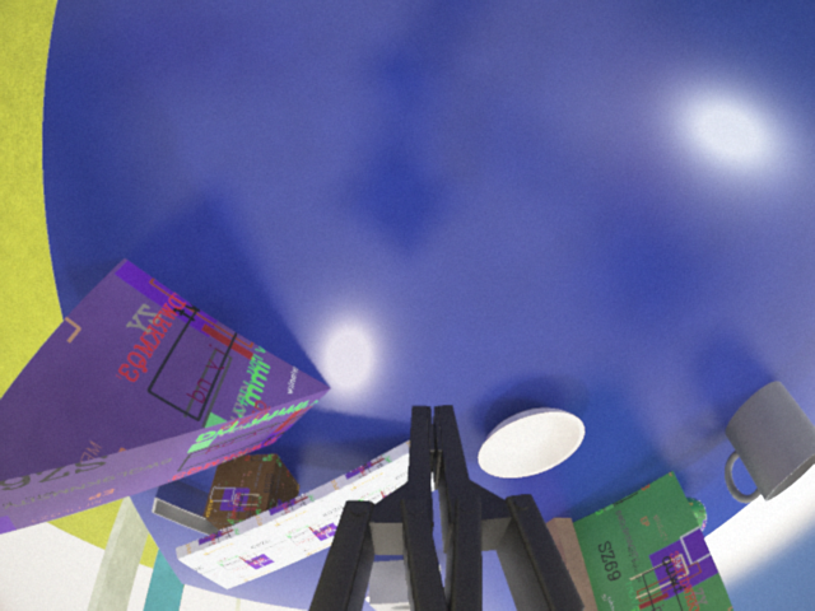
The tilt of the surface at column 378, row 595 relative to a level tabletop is 90°.
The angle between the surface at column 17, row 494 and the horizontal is 47°.
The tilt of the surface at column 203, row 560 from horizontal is 27°.
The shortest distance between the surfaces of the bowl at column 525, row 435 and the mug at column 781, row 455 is 23 centimetres.
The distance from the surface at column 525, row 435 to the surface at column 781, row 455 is 28 centimetres.
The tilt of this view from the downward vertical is 34°.
